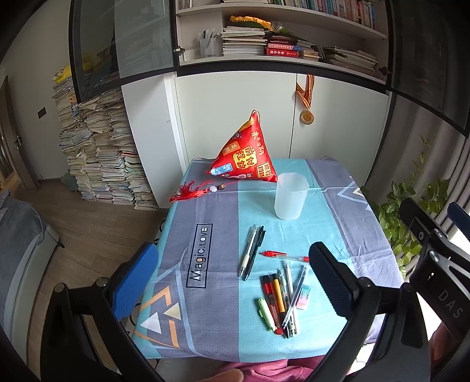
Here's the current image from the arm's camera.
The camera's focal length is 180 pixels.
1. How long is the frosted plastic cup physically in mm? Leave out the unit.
115
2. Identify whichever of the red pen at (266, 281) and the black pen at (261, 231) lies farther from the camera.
black pen
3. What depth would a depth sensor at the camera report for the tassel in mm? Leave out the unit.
512
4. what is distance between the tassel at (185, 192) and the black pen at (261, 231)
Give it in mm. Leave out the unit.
250
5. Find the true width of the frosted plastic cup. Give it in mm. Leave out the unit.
69
